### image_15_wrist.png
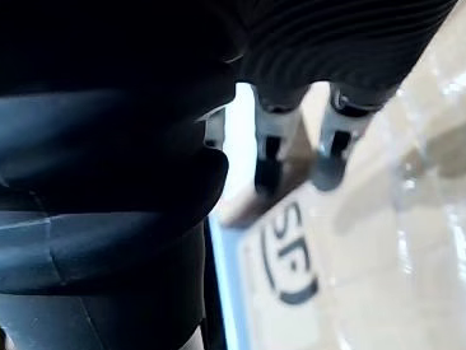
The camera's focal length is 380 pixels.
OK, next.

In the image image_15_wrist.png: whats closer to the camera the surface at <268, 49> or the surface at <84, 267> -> The surface at <84, 267>.
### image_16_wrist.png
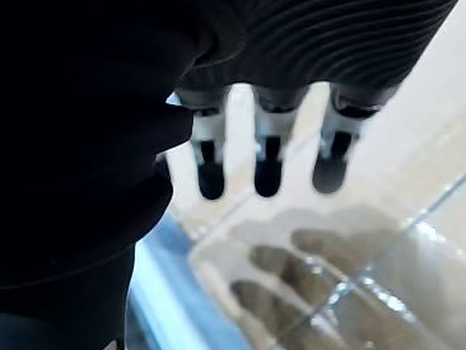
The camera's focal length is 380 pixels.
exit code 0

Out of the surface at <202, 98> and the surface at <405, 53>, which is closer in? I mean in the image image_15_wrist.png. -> The surface at <202, 98>.
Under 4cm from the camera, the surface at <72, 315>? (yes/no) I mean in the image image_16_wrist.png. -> No.
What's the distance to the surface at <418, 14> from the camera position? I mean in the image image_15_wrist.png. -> 7.7cm.
